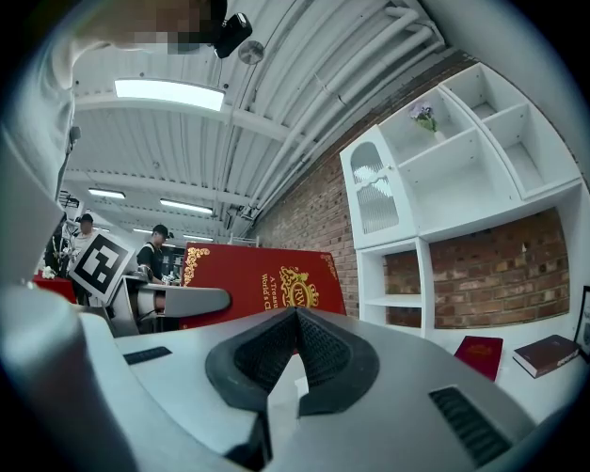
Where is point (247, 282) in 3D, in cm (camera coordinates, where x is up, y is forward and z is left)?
(-6.3, 18.1, 6.5)

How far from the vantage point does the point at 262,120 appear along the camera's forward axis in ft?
4.666

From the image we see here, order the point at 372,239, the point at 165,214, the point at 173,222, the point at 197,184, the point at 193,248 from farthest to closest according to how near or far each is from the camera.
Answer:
the point at 173,222, the point at 165,214, the point at 197,184, the point at 372,239, the point at 193,248

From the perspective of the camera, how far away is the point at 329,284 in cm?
24.8

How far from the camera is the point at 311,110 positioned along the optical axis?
3.486ft

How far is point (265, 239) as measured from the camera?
2.899 metres

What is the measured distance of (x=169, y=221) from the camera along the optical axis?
12.821ft

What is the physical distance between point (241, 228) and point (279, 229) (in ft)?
7.587

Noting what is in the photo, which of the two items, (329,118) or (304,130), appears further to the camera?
(304,130)

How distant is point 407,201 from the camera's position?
0.470m

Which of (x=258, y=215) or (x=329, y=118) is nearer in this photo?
(x=329, y=118)

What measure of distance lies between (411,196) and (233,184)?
118.08 inches

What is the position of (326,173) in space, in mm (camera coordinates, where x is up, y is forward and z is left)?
(703, 1498, -347)

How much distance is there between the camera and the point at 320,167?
63.46 inches

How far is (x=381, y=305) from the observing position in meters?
0.525

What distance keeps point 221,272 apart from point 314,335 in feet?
0.466

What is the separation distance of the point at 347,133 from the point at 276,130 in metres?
0.847

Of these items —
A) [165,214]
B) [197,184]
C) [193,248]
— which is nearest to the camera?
[193,248]

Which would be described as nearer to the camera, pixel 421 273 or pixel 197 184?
pixel 421 273

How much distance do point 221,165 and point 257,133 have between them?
91.4 centimetres

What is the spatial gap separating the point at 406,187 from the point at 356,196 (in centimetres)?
25.7

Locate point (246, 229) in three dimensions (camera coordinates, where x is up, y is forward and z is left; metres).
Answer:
(0.191, 4.265, 1.516)

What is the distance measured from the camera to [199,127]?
145.7 centimetres
